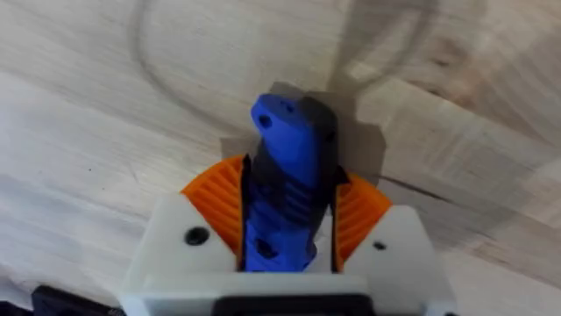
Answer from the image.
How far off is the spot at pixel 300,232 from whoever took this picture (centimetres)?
Depth: 18.7 cm.
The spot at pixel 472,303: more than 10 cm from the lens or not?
yes
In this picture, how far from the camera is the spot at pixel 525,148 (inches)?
Estimated at 7.0 in.
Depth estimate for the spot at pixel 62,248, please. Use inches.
11.4 in, roughly.
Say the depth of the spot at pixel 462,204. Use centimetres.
I'd estimate 20.5 cm.
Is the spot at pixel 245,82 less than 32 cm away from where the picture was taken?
yes
